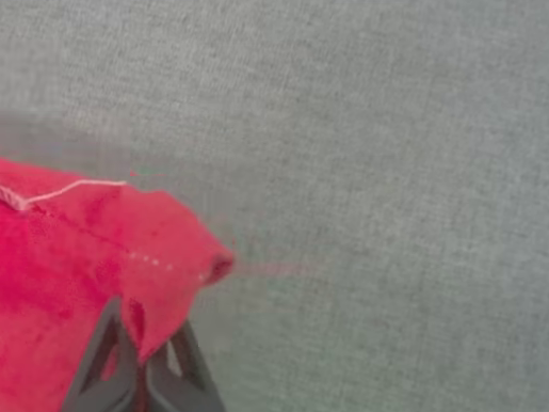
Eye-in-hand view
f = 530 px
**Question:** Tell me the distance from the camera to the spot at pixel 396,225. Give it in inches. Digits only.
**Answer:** 7.8

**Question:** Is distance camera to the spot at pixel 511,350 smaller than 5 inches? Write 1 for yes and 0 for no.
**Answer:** 0

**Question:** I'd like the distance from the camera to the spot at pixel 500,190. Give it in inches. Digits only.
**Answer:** 8.2

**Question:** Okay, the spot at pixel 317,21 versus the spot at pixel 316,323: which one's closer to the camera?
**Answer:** spot at pixel 316,323

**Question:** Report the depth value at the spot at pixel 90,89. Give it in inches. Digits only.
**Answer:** 7.6

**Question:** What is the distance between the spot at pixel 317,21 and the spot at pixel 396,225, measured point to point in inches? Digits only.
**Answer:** 3.3

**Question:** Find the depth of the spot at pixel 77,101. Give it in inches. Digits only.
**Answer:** 7.5

